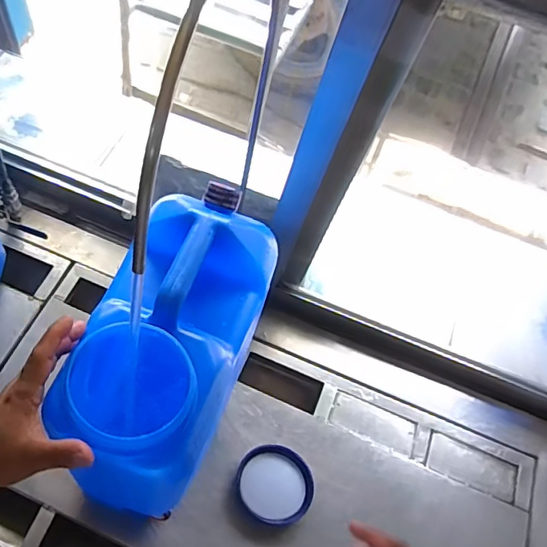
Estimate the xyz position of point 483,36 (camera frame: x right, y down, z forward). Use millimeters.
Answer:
(699, -808, 2086)

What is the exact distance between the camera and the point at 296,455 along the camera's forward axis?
78.4 cm

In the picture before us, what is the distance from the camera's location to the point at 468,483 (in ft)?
2.792

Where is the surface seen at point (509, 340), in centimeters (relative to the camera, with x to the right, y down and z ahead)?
(42.4, 13.5, 102.5)

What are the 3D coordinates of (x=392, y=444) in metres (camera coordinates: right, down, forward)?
(0.192, 0.293, 0.862)

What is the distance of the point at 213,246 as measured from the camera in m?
0.524

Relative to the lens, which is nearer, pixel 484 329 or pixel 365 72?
pixel 365 72

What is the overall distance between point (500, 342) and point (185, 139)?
2.511 ft

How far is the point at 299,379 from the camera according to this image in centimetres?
90.0

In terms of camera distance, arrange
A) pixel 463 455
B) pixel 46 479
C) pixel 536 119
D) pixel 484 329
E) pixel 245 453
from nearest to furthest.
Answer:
pixel 46 479 → pixel 245 453 → pixel 463 455 → pixel 484 329 → pixel 536 119

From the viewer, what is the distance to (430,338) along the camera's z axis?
3.273 feet

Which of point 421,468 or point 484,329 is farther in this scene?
point 484,329

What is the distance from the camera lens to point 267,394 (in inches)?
33.88

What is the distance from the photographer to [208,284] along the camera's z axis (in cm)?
52.9

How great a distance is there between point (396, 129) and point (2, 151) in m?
1.335

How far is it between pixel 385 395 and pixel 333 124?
0.485 metres

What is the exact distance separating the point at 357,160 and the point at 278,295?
309mm

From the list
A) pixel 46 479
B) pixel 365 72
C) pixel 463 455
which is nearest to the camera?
pixel 365 72

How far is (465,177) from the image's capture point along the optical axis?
175.3 cm

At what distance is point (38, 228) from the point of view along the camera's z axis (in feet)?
3.053

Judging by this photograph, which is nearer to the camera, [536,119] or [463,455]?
[463,455]

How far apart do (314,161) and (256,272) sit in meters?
0.209

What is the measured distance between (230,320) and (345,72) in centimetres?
29.7
